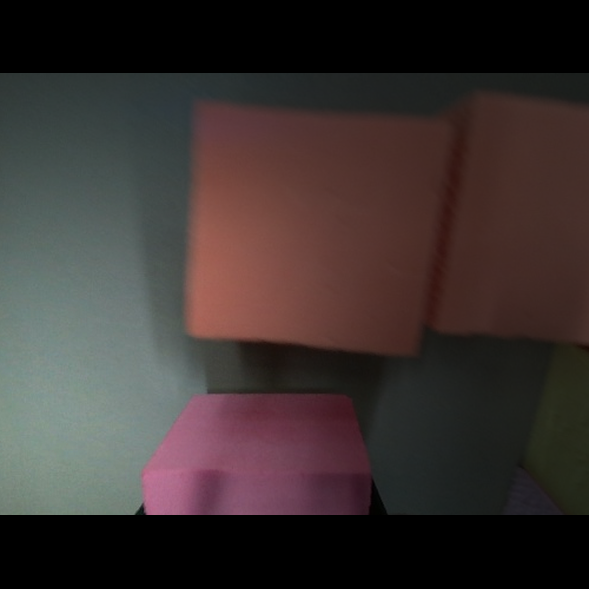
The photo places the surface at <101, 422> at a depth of 19 centimetres.
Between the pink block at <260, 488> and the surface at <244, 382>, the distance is 8 centimetres.
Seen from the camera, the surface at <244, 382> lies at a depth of 19 centimetres.
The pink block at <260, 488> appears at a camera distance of 11 centimetres.
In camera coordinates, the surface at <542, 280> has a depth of 11 centimetres.
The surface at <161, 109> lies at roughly 17 centimetres from the camera.
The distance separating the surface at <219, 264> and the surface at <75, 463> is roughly 14 centimetres.
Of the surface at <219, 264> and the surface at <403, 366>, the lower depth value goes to the surface at <219, 264>.
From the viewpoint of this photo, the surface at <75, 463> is 20 centimetres away.
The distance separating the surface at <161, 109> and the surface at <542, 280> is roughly 14 centimetres.
